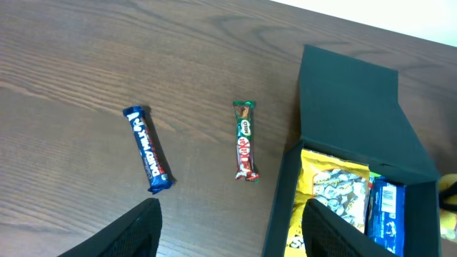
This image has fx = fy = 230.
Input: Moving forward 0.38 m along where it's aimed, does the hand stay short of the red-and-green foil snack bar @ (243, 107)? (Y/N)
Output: N
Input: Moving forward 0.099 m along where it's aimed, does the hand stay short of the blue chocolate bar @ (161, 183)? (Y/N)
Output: Y
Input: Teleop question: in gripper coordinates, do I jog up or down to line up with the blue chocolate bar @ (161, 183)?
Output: Down
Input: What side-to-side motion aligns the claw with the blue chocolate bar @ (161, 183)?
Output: Left: 10.1 cm
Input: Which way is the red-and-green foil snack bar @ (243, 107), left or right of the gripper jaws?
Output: Right
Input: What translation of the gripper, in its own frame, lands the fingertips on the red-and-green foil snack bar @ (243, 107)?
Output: Right: 2.2 cm, down: 6.6 cm, forward: 29.1 cm
